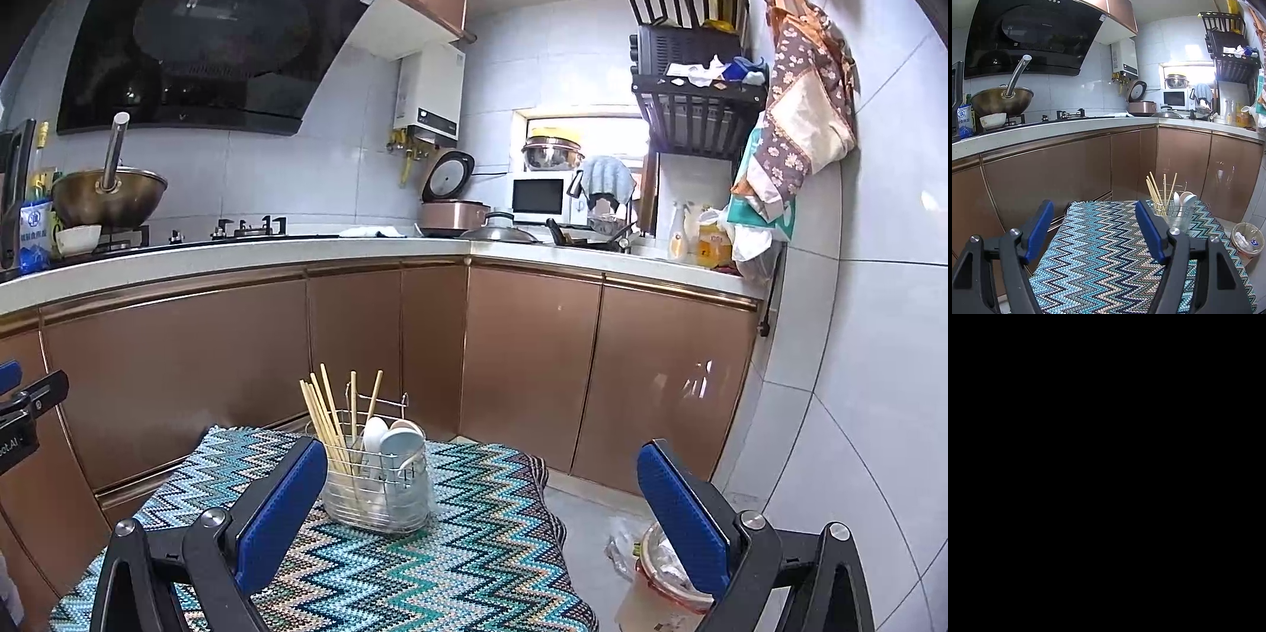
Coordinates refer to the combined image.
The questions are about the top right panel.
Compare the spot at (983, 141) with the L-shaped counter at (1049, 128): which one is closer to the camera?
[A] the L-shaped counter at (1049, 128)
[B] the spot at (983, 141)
[B] the spot at (983, 141)
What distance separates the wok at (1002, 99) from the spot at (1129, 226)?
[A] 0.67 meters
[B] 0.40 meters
[A] 0.67 meters
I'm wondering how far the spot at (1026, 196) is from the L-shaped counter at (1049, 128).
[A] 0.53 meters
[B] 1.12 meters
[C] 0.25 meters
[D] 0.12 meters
[C] 0.25 meters
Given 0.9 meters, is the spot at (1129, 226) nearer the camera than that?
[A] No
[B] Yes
[B] Yes
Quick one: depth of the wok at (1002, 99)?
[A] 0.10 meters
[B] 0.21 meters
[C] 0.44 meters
[C] 0.44 meters
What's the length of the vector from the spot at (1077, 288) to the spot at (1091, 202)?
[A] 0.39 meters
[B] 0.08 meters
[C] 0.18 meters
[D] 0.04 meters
[A] 0.39 meters
